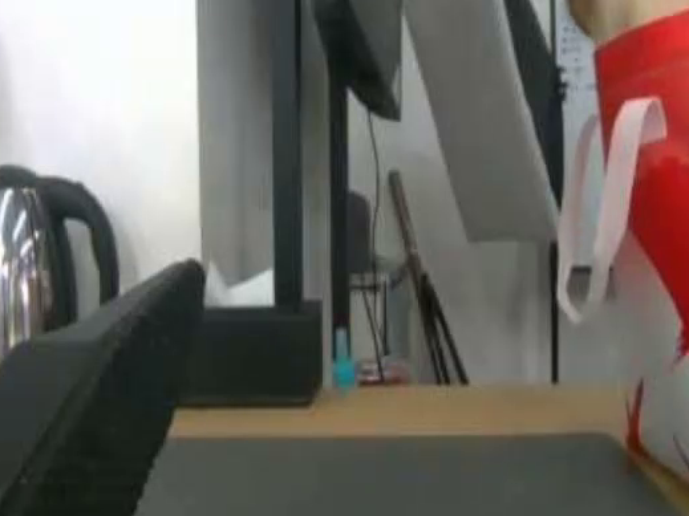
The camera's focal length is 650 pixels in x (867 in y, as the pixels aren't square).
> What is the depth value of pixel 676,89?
42 cm
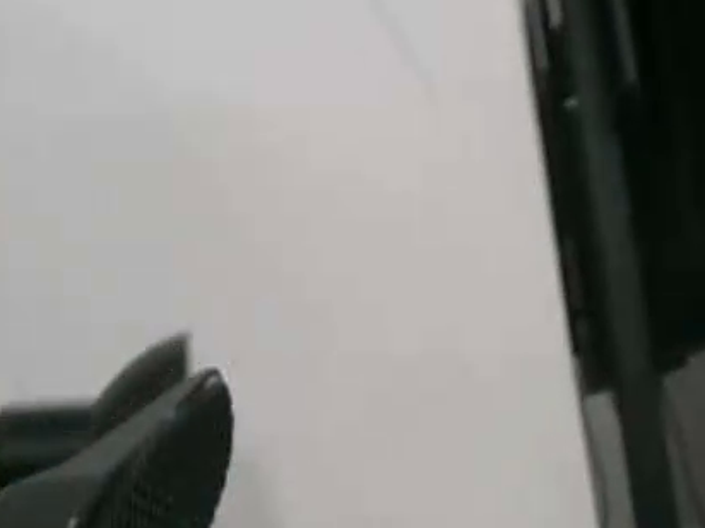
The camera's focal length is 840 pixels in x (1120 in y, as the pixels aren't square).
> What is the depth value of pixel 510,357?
73 cm
